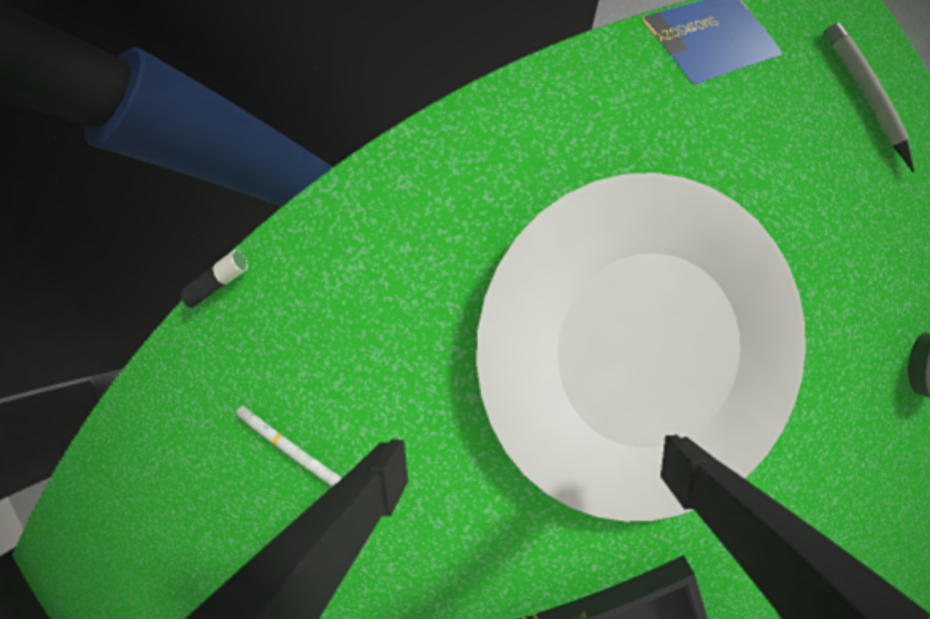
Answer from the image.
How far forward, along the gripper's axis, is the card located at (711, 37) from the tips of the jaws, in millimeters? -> 57mm.
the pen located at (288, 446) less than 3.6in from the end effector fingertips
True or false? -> False.
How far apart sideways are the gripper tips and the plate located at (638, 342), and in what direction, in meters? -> Right by 0.054m.
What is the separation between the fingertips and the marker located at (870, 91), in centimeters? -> 33.0cm.
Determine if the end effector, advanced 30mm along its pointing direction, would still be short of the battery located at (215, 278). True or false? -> True.
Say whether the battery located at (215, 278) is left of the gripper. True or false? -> True.
